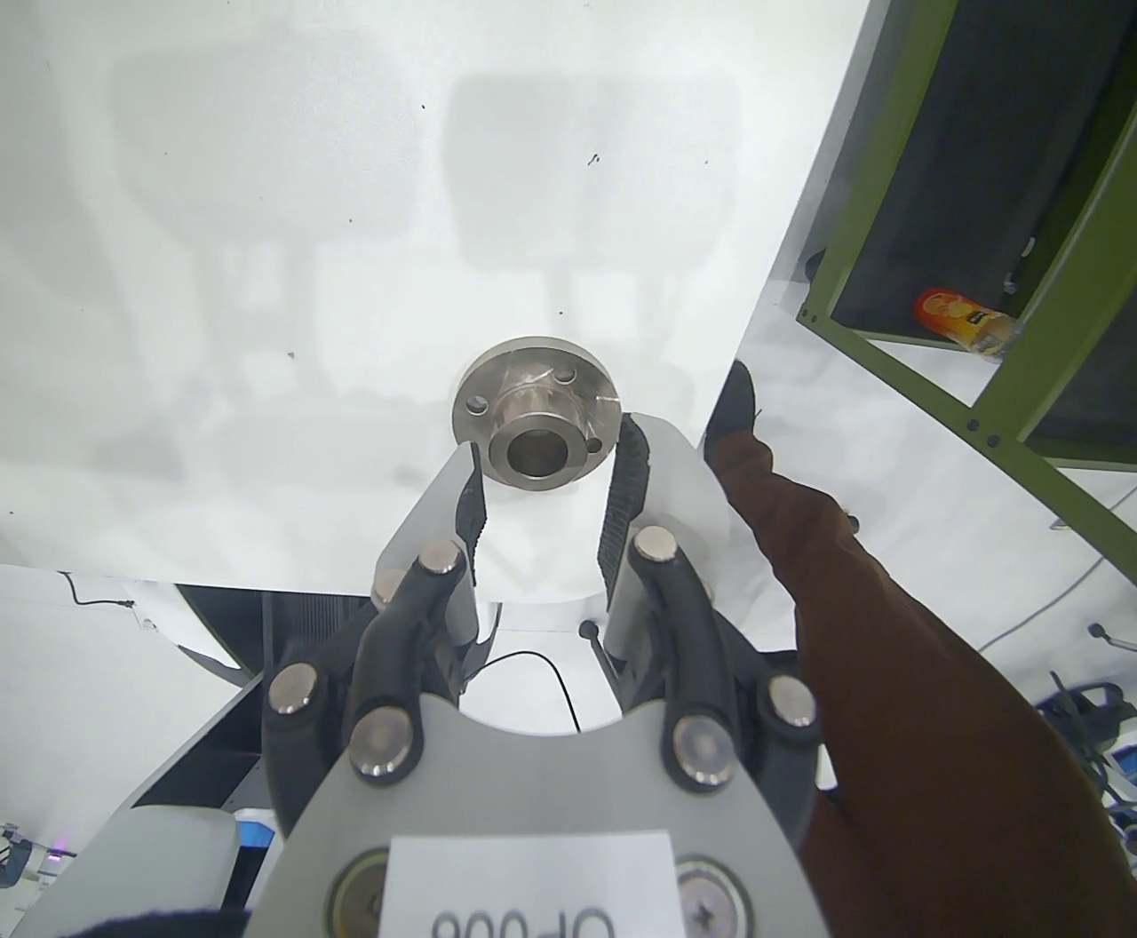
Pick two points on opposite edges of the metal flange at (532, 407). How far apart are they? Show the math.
Physical size ≈ 4.9 cm
Opposite edges: (486, 351), (587, 473)
Size in pixels = √((587 - 486)² + (473 - 351)²) = 158 px
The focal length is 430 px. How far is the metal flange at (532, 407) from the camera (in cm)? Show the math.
Depth = focal length × physical size / size in pixels = 430 × 4.9 / 158 = 13.3 cm
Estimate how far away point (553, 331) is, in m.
0.130
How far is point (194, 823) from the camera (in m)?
0.383
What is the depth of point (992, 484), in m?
1.056
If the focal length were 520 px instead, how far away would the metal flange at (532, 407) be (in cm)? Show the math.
Depth = focal length × physical size / size in pixels = 520 × 4.9 / 158 = 16.1 cm
